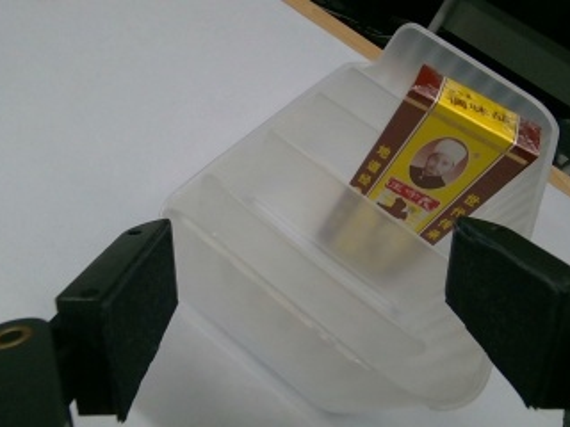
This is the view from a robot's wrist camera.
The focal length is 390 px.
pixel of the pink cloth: No pink cloth in this image
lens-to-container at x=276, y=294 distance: 13.3 centimeters
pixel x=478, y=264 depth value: 8.6 centimeters
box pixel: x=446, y=161
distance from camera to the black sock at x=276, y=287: Not in view
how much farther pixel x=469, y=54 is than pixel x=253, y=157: 156.5 centimeters
